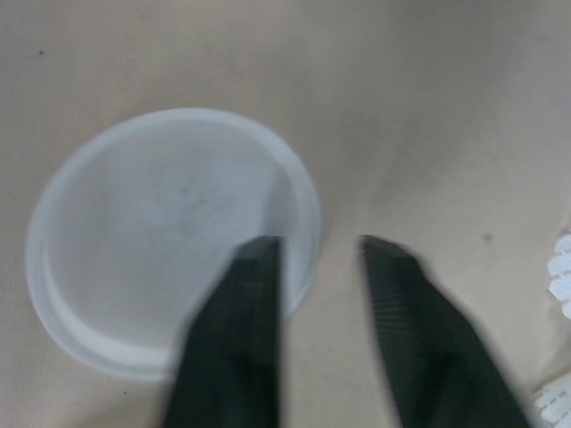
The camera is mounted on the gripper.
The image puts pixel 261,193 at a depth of 10.2cm.
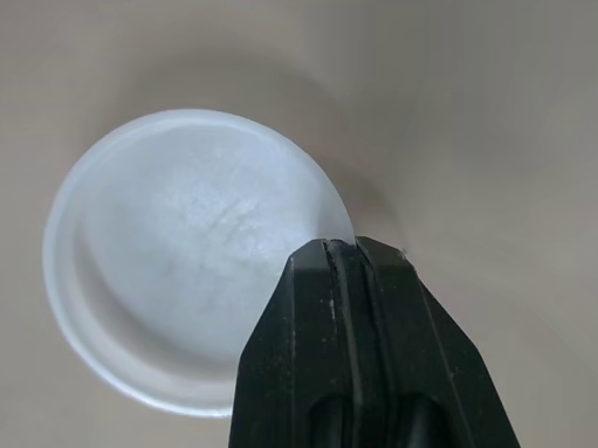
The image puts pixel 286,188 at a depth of 10.0cm.
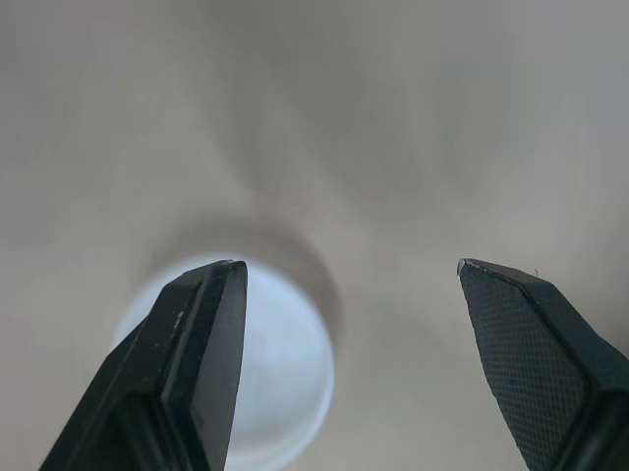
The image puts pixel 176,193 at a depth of 12.3cm.
